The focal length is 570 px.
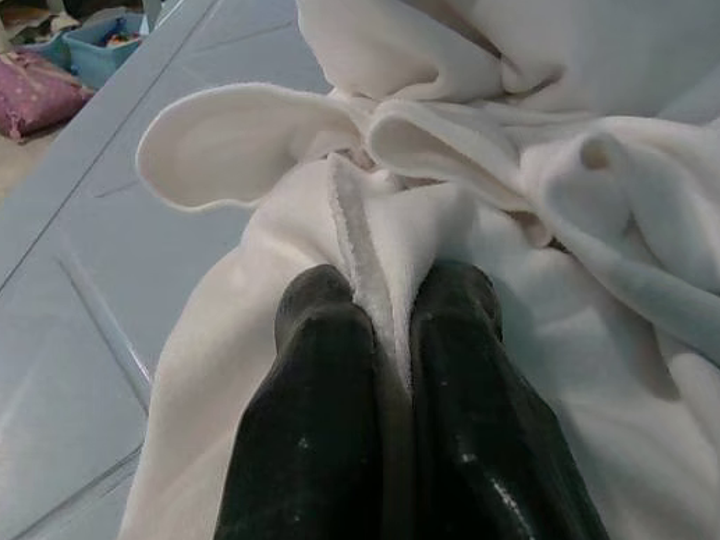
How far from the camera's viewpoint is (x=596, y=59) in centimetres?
12.0

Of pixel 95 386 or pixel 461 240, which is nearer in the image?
pixel 461 240

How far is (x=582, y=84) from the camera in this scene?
12.2cm

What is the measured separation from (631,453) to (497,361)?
0.032m

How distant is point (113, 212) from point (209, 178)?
102 millimetres

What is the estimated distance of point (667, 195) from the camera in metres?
0.108

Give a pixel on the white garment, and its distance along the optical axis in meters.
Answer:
[617, 209], 0.108 meters

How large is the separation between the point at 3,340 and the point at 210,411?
4.24 inches

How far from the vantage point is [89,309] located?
0.182 metres

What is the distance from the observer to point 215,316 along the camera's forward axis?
0.114 meters

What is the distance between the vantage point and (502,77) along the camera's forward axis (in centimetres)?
12.5

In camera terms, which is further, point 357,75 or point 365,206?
point 357,75

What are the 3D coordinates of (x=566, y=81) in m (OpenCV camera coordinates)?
(0.044, -0.040, 0.122)

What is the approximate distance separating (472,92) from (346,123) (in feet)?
0.093

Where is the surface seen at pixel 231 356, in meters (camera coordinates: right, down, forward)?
(-0.023, 0.016, 0.103)

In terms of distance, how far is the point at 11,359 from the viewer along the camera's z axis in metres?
0.165

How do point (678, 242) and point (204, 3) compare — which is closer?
point (678, 242)

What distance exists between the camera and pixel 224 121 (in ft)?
0.412
